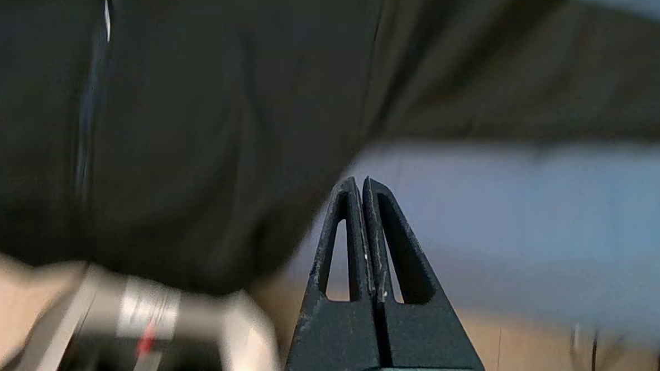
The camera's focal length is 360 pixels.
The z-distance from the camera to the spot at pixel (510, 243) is 12.0 in.
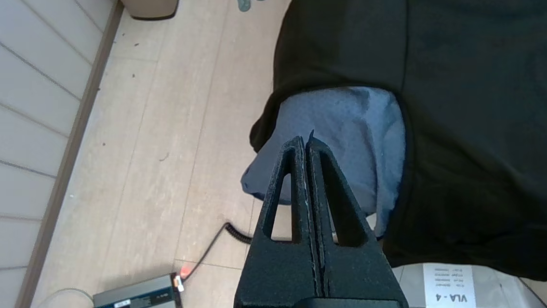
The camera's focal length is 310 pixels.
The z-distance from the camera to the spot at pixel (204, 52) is 43.2 in.
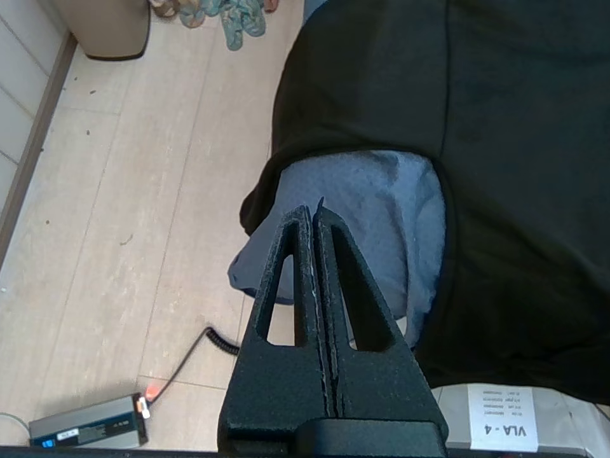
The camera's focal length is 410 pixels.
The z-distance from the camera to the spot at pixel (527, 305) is 15.6 in.
